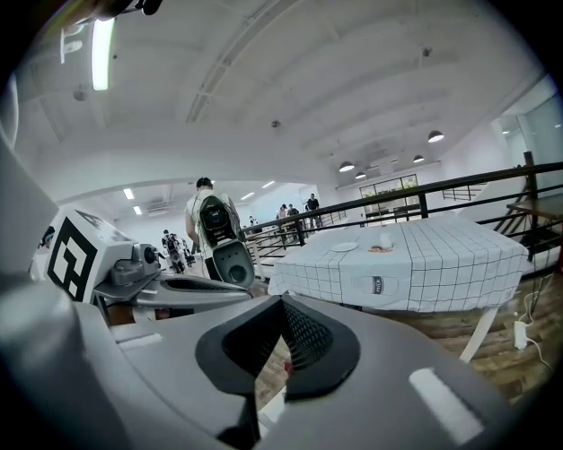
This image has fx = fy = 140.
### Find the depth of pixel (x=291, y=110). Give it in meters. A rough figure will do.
approx. 2.66 meters

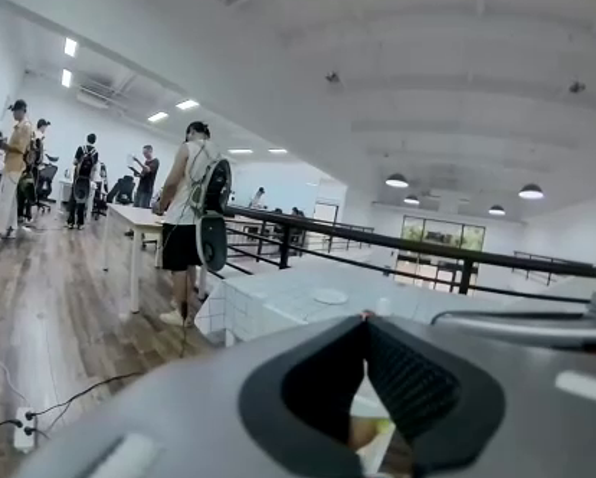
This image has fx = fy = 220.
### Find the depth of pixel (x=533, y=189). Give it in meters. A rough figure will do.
approx. 2.42 meters

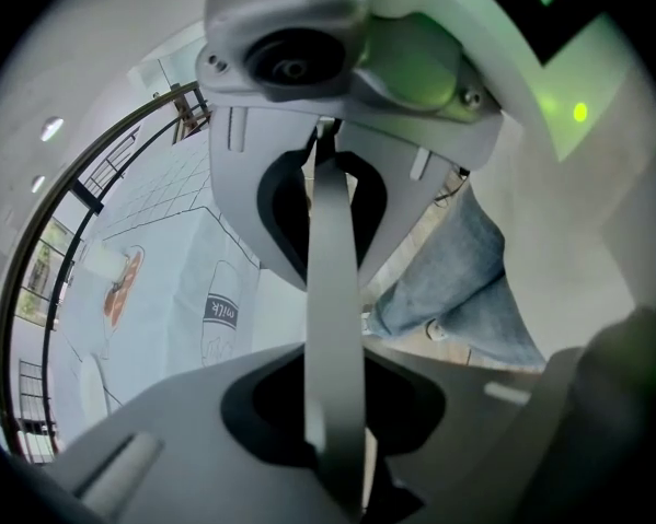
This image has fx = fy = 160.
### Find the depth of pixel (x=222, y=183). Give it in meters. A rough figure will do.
approx. 0.07 meters

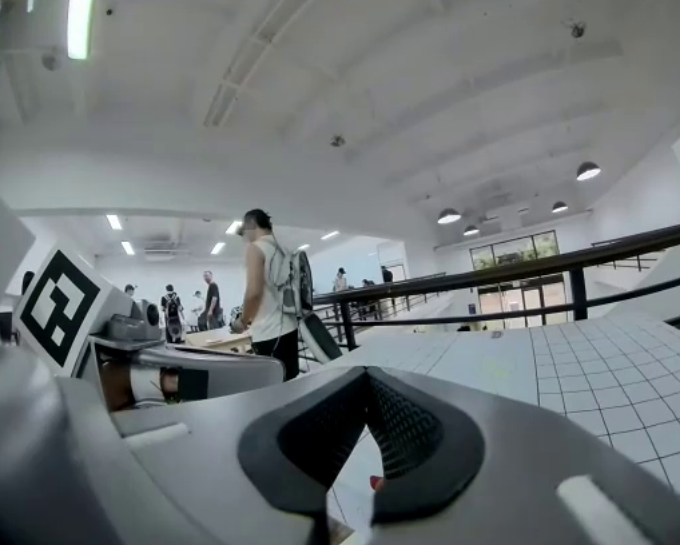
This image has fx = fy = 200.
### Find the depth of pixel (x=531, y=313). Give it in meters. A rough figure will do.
approx. 0.66 meters

